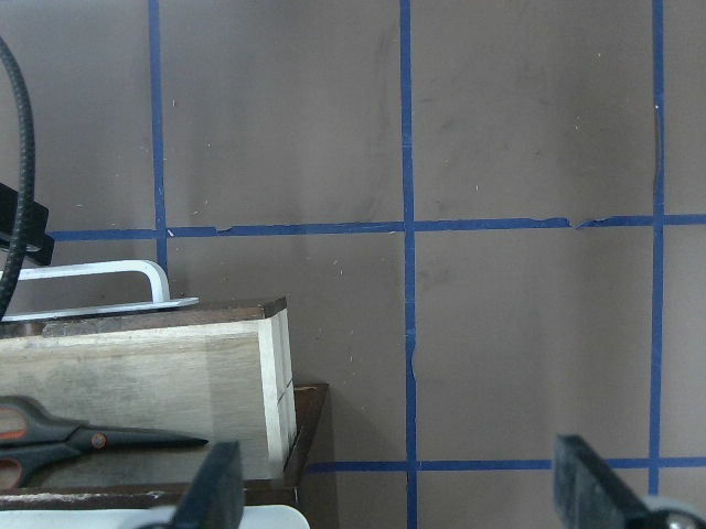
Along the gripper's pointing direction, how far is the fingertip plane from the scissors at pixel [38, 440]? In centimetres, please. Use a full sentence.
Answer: Along the tool axis, the scissors at pixel [38, 440] sits beyond the tool tip by 21.6 centimetres.
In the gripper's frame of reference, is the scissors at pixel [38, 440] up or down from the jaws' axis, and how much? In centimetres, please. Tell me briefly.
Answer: You'd move 9.8 centimetres down.
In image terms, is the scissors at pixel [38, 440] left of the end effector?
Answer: yes
